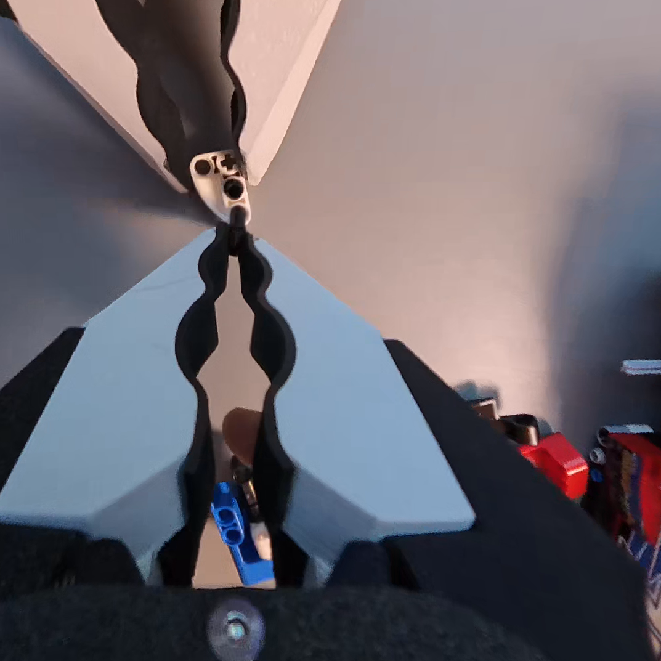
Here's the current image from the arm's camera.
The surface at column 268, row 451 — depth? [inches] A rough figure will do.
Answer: 3 in
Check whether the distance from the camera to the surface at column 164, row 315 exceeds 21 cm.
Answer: No
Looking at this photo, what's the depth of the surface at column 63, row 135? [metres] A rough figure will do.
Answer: 0.13 m
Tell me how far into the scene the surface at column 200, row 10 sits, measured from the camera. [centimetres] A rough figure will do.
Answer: 13 cm
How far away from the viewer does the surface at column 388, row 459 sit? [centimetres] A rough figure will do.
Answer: 8 cm
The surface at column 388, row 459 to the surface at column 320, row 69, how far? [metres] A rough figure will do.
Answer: 0.12 m
